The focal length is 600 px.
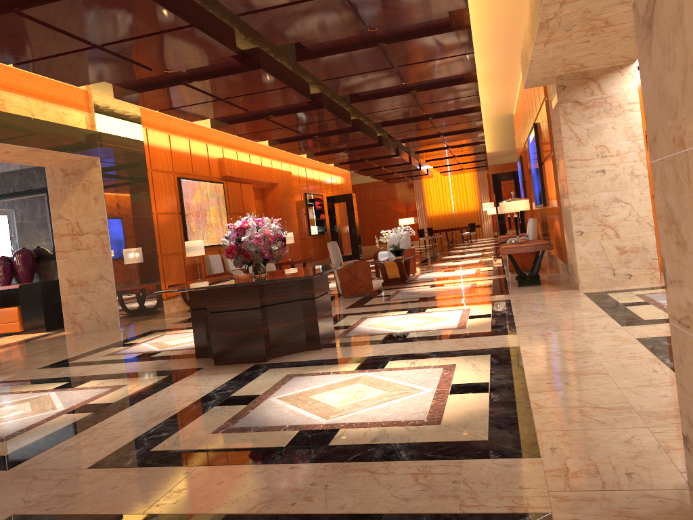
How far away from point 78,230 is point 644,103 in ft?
30.4

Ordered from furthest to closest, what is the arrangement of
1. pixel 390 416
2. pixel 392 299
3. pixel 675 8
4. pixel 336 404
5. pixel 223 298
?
pixel 392 299 → pixel 223 298 → pixel 336 404 → pixel 390 416 → pixel 675 8

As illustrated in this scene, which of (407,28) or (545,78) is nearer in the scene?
(407,28)

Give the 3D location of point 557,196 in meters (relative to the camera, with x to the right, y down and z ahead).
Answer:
(3.05, -0.58, 8.64)

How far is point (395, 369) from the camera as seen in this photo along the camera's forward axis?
14.9ft

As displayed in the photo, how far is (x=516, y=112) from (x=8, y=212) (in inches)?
505

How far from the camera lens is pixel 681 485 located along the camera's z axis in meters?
2.21

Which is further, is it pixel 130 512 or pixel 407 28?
pixel 407 28

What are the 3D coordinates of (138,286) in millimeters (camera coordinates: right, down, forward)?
(-3531, 861, 10175)

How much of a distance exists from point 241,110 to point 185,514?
813cm

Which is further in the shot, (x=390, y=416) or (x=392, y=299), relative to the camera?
(x=392, y=299)

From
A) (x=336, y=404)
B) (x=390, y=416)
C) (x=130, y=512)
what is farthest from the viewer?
(x=336, y=404)

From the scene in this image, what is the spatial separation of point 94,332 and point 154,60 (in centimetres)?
466

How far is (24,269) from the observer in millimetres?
10810

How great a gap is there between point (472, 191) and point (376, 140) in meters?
17.7

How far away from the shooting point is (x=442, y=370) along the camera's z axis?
14.3 ft

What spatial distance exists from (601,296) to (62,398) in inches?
223

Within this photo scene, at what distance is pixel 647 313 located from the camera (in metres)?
5.54

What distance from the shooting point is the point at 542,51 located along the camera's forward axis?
6339 millimetres

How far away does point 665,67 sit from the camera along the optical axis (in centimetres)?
192

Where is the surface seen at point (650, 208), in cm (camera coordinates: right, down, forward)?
(375, -34, 739)

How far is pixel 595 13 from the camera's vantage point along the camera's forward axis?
5.28 m

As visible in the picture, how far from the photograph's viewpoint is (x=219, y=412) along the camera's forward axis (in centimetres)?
395
